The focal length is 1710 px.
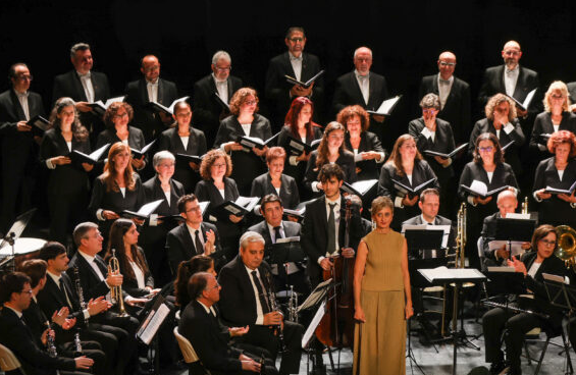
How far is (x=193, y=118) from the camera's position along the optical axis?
18.6 m

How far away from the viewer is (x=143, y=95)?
1826 cm

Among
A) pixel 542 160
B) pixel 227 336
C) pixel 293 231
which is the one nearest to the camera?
pixel 227 336

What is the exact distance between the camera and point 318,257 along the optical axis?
560 inches

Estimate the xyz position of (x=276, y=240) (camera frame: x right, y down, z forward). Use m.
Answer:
(-0.09, 0.45, 14.52)

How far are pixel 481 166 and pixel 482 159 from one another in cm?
7

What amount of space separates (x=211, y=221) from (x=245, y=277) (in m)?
3.30

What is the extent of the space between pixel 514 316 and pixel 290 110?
4427mm

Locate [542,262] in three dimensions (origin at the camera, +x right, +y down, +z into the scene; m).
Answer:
(2.11, 0.62, 14.15)

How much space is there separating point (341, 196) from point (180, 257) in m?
1.52

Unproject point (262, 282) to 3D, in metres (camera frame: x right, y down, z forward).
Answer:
(-0.19, 0.73, 13.04)

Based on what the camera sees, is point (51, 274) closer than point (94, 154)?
Yes

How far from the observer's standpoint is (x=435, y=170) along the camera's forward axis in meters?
17.7

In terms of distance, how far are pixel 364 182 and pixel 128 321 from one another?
2.98 metres

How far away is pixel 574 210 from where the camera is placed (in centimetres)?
1694

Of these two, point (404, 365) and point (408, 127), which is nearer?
point (404, 365)

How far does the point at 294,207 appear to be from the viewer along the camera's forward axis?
16.4 meters

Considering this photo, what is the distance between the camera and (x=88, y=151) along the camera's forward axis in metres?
16.8

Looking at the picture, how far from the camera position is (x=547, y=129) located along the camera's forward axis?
709 inches

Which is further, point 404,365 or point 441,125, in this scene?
point 441,125

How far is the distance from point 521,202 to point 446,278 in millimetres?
7812

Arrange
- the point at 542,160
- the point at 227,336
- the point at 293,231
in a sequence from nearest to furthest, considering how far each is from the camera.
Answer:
1. the point at 227,336
2. the point at 293,231
3. the point at 542,160

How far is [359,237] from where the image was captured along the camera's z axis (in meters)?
14.5
